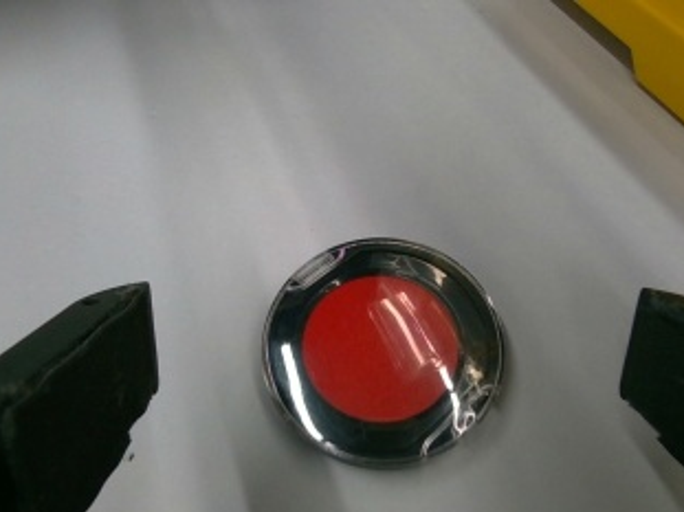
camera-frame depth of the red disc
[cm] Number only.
12.5
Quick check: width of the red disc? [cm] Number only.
4.0
